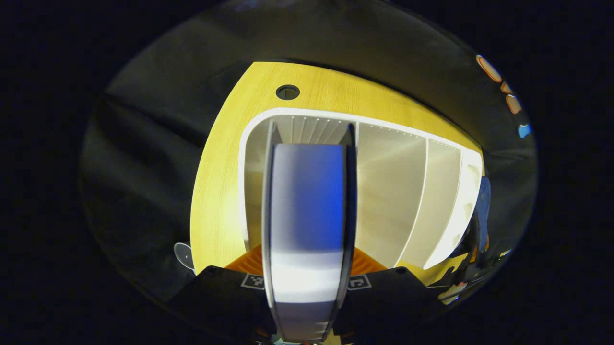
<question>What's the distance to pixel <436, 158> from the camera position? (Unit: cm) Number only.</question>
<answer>17</answer>
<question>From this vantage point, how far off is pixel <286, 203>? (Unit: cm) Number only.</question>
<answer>7</answer>
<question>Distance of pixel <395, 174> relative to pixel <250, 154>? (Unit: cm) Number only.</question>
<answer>17</answer>
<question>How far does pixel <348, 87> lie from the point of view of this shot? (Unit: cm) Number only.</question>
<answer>33</answer>
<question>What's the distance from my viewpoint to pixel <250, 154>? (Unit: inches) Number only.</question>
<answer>5</answer>
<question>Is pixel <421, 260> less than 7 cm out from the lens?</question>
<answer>No.</answer>
